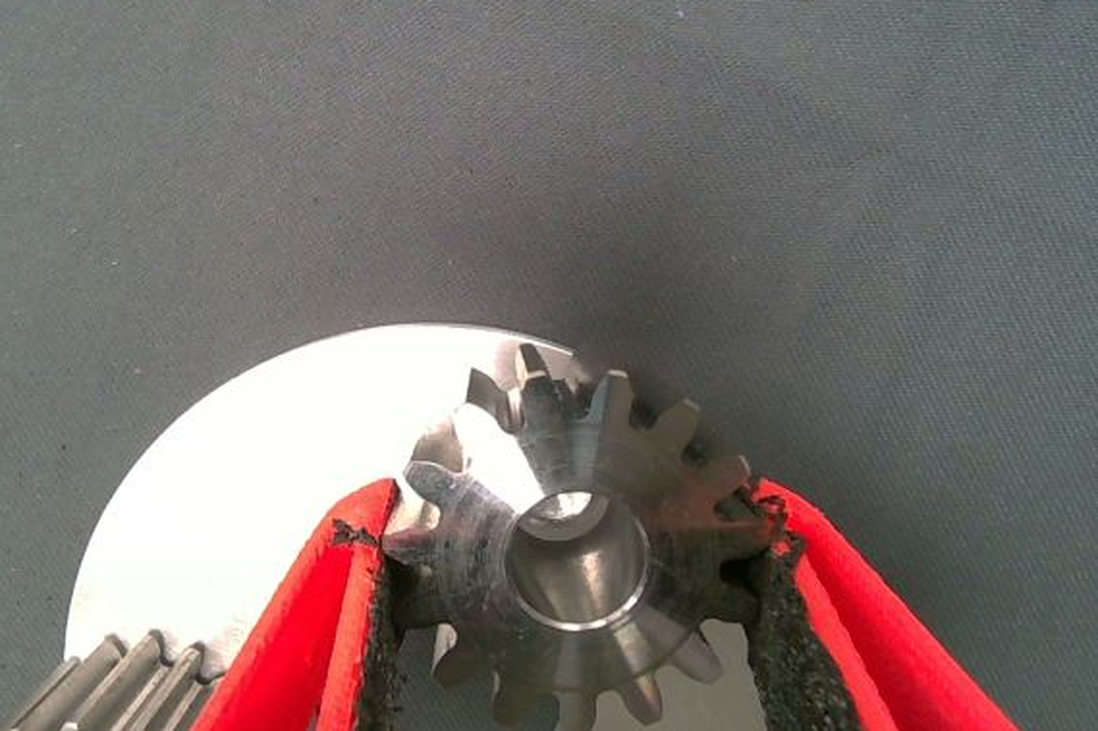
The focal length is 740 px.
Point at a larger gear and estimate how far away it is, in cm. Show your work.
Pixel: (574, 556)
Endpoints: (530, 709), (628, 378)
Apparent size = √((628 − 530)² + (709 − 378)²) = 345 px
Actual size ≈ 3.7 cm
Depth = focal length × actual size ÷ apparent size = 740 × 3.7 ÷ 345 = 7.9 cm
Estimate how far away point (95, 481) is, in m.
0.135
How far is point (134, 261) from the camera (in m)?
0.131
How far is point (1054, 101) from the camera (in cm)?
13.3
